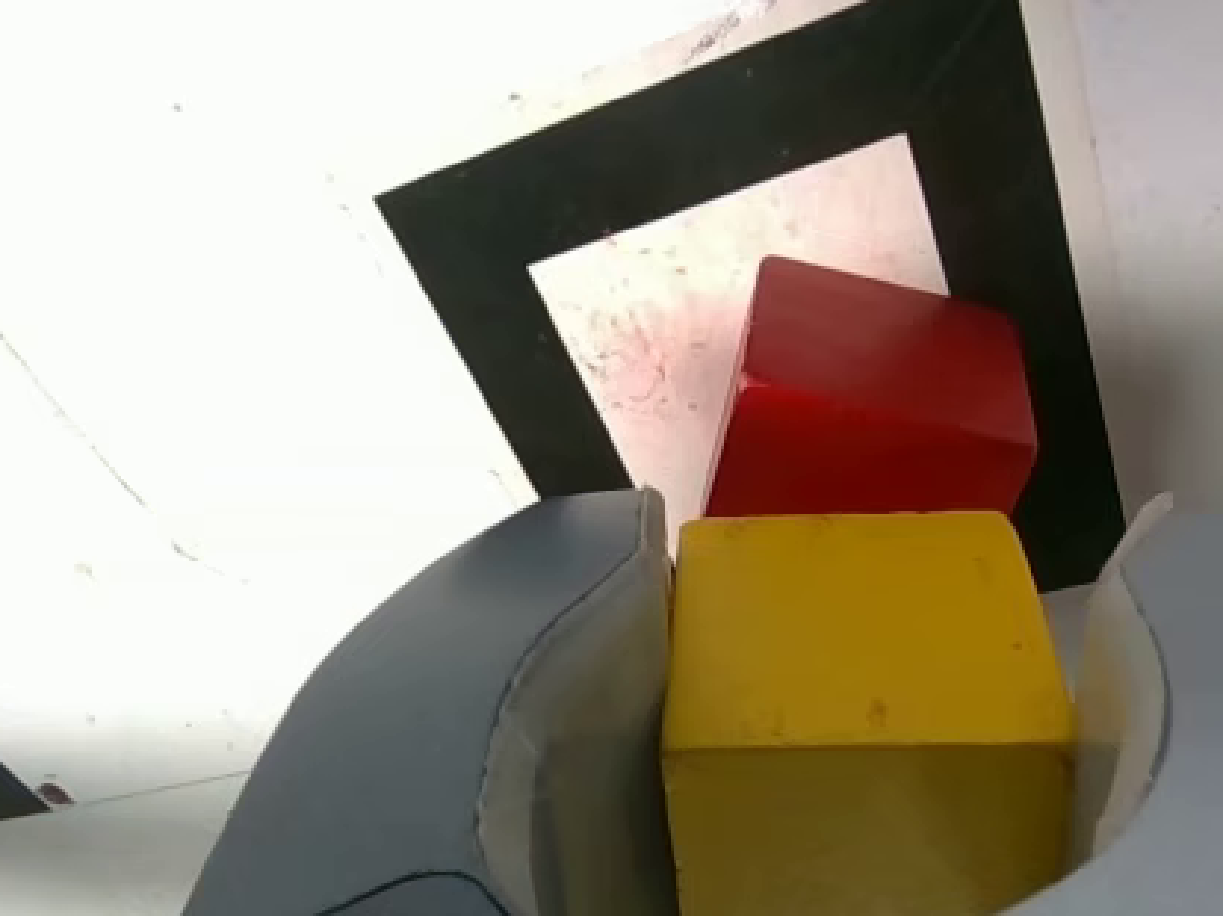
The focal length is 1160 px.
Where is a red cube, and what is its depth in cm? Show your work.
Pixel: (875, 400)
Endpoints: (735, 384), (1034, 453)
Size in pixels = sqrt((1034 - 735)^2 + (453 - 384)^2) = 307 px
True size: about 4.0 cm
Distance = focal length * true size / size in pixels = 1160 * 4.0 / 307 = 15.1 cm
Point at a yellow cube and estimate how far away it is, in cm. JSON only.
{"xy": [869, 734], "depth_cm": 10.7}
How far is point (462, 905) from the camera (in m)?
0.073
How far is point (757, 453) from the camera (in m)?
0.153
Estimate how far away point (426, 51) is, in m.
0.164
